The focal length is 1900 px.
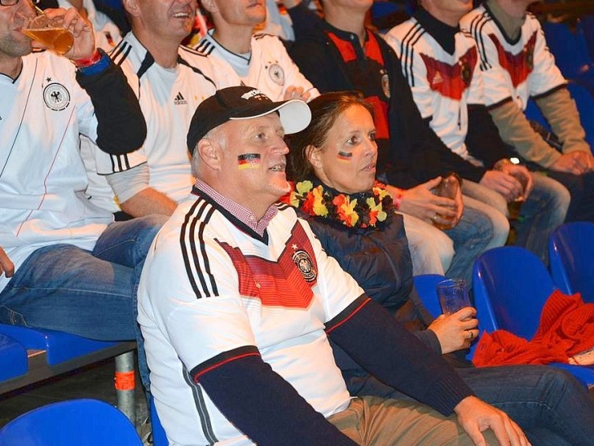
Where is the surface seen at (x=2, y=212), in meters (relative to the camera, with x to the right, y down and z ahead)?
(-0.97, -0.03, 6.25)

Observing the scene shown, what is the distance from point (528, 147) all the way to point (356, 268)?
4.81m

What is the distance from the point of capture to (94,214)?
6.64 m

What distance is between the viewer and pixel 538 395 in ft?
16.4

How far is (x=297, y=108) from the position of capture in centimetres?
519

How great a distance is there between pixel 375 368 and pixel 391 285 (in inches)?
31.7

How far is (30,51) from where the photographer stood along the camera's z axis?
622cm

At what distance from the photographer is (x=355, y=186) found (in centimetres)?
616

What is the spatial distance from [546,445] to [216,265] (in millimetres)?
1142

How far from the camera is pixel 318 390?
15.3 feet

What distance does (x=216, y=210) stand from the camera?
4.68 meters

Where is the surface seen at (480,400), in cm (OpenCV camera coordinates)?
(46, 45, 479)

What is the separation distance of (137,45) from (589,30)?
276 inches

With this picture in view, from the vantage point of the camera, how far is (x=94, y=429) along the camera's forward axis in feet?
13.2

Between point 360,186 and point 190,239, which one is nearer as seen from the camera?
point 190,239

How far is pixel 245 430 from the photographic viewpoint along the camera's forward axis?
13.6ft

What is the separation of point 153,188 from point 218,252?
8.96ft

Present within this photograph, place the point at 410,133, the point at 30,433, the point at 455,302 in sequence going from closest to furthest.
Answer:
the point at 30,433 < the point at 455,302 < the point at 410,133

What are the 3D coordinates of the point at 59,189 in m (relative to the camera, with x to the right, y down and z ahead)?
(-0.81, -0.11, 6.46)

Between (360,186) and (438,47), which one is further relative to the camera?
(438,47)

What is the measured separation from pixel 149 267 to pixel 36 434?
2.43 ft

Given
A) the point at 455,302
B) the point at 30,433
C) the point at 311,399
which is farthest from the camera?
the point at 455,302

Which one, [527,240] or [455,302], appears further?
[527,240]
